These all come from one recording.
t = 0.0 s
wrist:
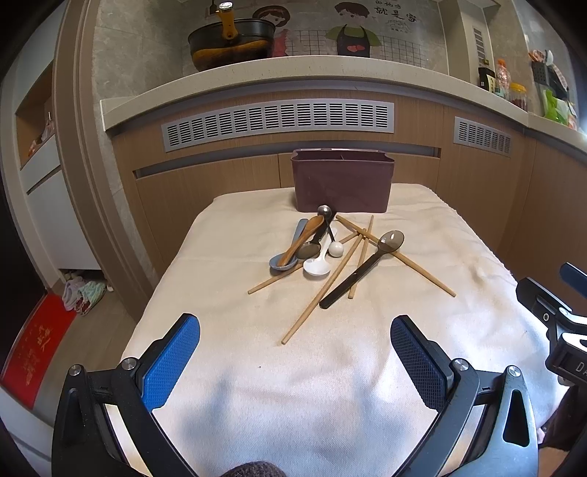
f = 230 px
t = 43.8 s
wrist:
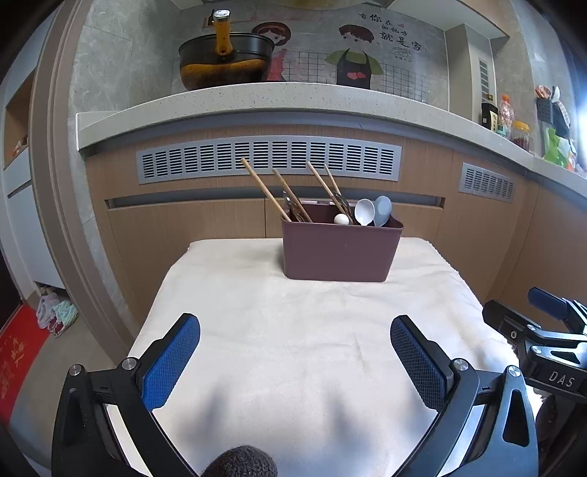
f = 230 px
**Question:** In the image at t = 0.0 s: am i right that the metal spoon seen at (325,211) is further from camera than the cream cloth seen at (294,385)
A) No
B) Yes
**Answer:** B

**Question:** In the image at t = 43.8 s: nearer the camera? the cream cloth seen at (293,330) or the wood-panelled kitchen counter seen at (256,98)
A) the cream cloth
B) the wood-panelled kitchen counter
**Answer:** A

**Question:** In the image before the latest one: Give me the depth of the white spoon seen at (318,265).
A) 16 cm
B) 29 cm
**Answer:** B

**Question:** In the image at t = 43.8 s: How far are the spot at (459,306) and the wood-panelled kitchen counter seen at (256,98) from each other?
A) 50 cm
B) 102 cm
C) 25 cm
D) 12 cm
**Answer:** A

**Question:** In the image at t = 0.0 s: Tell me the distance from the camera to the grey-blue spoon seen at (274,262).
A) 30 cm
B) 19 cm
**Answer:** A

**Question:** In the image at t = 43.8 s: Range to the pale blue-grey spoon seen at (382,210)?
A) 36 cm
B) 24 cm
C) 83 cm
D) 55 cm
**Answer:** A

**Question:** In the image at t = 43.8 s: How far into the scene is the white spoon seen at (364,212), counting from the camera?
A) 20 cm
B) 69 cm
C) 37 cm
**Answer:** C

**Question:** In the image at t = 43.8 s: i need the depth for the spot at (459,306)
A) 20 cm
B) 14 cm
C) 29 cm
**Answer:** C

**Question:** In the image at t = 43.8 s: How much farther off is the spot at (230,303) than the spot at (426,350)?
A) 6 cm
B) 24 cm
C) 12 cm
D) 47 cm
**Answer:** B

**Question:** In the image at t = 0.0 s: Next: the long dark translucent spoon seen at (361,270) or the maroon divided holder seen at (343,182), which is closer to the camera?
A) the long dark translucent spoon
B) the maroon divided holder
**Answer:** A

